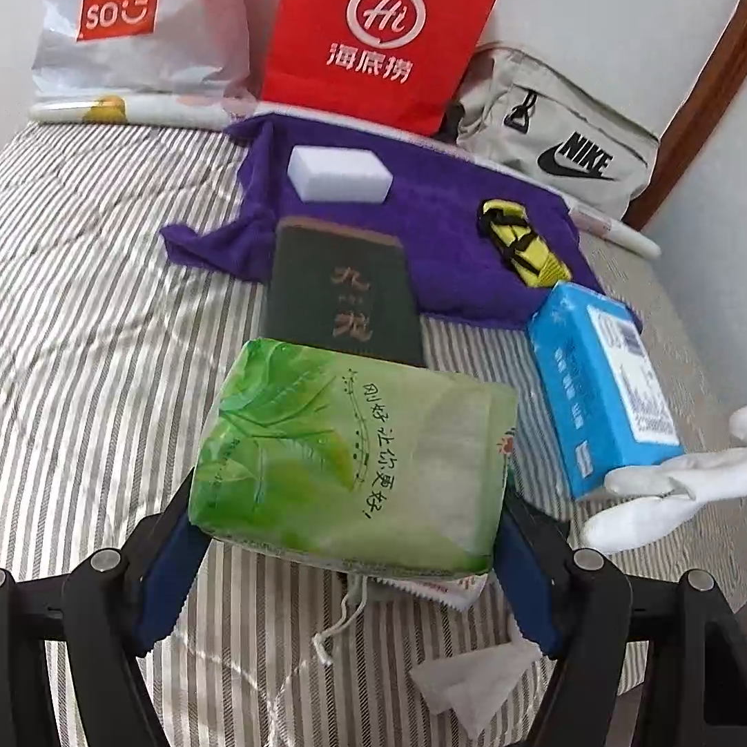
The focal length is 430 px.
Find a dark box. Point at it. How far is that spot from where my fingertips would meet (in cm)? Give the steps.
Where the fingertips would meet: at (345, 474), depth ≈ 13.1 cm
Dark box: at (343, 295), depth ≈ 20.8 cm
Forward = object depth − fingertip depth = 20.8 − 13.1 = 7.7 cm
Right of the fingertips ≈ -0.1 cm
Down from the fingertips ≈ -6.9 cm
Distance = √(forward² + right² + down²) = √(7.7² + (-0.1)² + (-6.9)²) = 10.3 cm
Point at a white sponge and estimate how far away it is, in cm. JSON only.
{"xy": [340, 174], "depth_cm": 33.2}
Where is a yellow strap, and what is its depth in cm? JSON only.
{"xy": [519, 239], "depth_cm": 38.0}
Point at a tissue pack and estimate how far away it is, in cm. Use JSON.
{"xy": [353, 458], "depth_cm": 9.2}
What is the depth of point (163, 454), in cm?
20.0
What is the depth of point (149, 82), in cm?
33.1
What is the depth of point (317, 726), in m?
0.144
